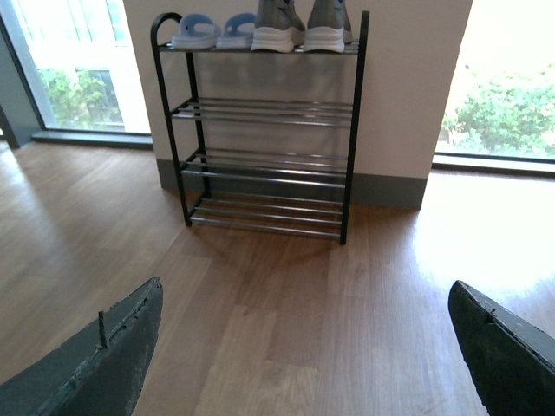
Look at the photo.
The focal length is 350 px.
**Is the spot at pixel (115, 256) less than 2m away from where the picture was taken? Return a boolean.**
True

**Please estimate how far the spot at pixel (198, 201) lies from the spot at pixel (466, 133). A rough figure will do.**
About 1.1m.

**What is the distance between the spot at pixel (420, 382) and the spot at pixel (142, 211), measured point to point? A rough figure will do.**
1.0m

**Given the spot at pixel (198, 201) and the spot at pixel (303, 302), return the one closer to the camera.**
That would be the spot at pixel (303, 302).

**Is the spot at pixel (420, 382) more remote from the camera than the spot at pixel (142, 211)? Return a boolean.**
False

